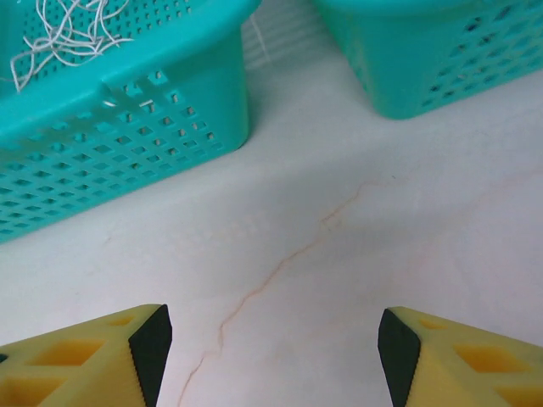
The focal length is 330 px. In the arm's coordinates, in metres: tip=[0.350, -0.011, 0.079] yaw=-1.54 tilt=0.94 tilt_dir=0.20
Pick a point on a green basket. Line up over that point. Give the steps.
Green basket: pixel (95, 131)
Where the gripper would land: (305, 339)
Gap right in the picture ≈ -0.070 m
Gap up in the picture ≈ 0.072 m
Picture right, in the arm's axes = (cos(yaw), sin(yaw)) = (cos(-1.54), sin(-1.54)) = (0.031, -1.000)
Picture up, in the arm's axes = (-sin(yaw), cos(yaw)) = (1.000, 0.031)
Move = gap right × picture right + gap up × picture up = -0.070 × (0.031, -1.000) + 0.072 × (1.000, 0.031) = (0.070, 0.072) m
New position = tip + move = (0.350, -0.011) + (0.070, 0.072) = (0.420, 0.061) m
Distance to move = √(0.070² + 0.072²) = 0.100 m
Already lined up (within 0.02 m)? 0.100 ≥ 0.02, so no
